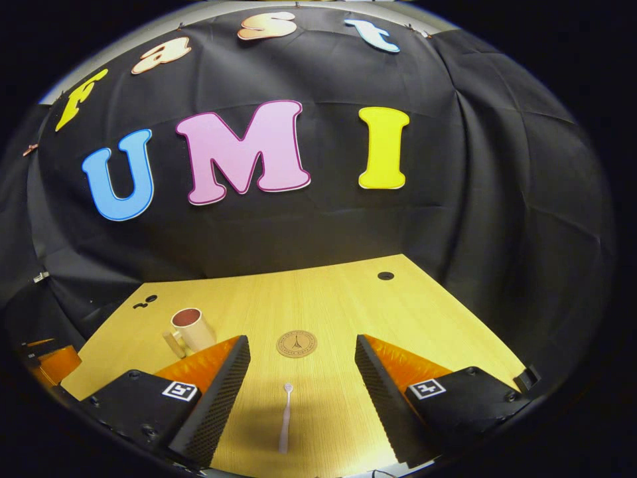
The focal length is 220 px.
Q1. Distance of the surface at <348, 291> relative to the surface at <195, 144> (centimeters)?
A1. 62.7 centimeters

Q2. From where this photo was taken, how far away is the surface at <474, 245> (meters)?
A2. 0.621 meters

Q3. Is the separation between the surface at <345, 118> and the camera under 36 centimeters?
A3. Nope

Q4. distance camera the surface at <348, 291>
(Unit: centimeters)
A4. 57.2 centimeters

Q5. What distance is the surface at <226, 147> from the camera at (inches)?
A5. 19.3 inches

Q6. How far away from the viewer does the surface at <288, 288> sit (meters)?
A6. 0.610 meters

